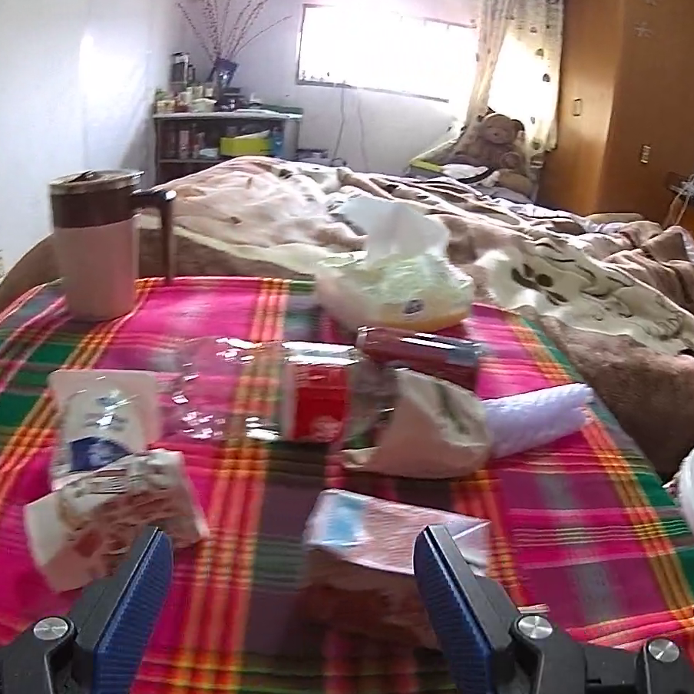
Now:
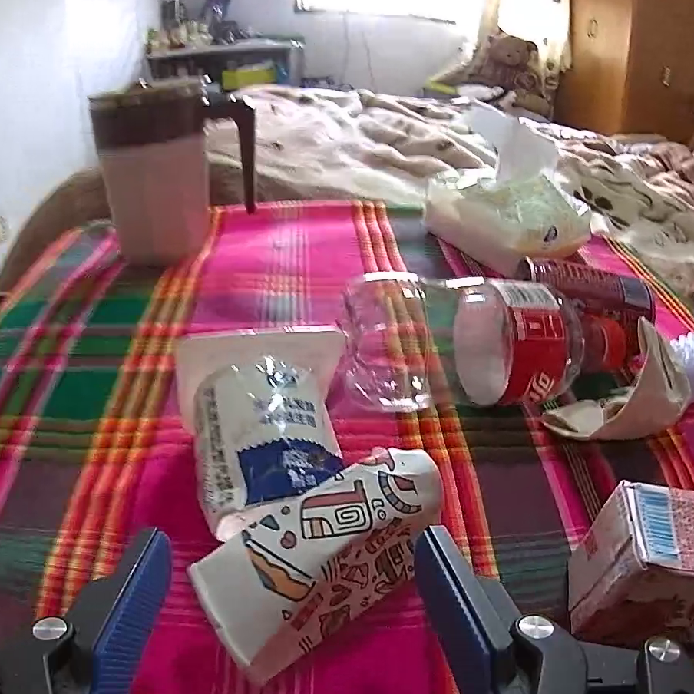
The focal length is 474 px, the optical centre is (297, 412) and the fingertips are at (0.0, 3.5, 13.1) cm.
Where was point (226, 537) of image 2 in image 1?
[51, 492]
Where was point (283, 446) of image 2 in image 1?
[93, 441]
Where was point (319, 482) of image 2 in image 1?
[109, 464]
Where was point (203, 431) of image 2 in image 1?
[60, 431]
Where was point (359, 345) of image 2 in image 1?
[187, 388]
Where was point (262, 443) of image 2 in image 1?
[82, 438]
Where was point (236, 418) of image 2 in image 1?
[74, 423]
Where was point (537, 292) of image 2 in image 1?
[332, 353]
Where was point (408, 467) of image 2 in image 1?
[162, 461]
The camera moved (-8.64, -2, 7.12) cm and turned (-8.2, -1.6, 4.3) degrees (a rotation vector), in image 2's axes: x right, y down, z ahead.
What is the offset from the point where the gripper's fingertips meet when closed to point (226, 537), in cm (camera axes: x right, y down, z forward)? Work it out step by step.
Match in image 1: (51, 492)
Lens distortion: too large to triangulate
Estimated depth ≈ 14.3 cm
Right of the camera = (x − centre x) × depth ÷ focal length = (226 − 297) × 14.3 ÷ 474 = -2.1 cm
Down from the camera = (y − centre y) × depth ÷ focal length = (537 − 412) × 14.3 ÷ 474 = 3.8 cm
From the fingertips = (right, down, depth) − fingertips = (-2.1, 3.8, 14.3) − (0.0, 3.5, 13.1) = (-2.1, 0.3, 1.2) cm
Would the fingertips close on that exact spot? maybe
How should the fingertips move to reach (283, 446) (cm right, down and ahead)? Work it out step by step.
Match in image 1: (93, 441)
Lens distortion: too large to triangulate
Estimated depth ≈ 14.3 cm
Right of the camera = (x − centre x) × depth ÷ focal length = (283 − 297) × 14.3 ÷ 474 = -0.4 cm
Down from the camera = (y − centre y) × depth ÷ focal length = (446 − 412) × 14.3 ÷ 474 = 1.0 cm
From the fingertips = (right, down, depth) − fingertips = (-0.4, 1.0, 14.3) − (0.0, 3.5, 13.1) = (-0.4, -2.5, 1.2) cm
Would the fingertips close on that exact spot? no
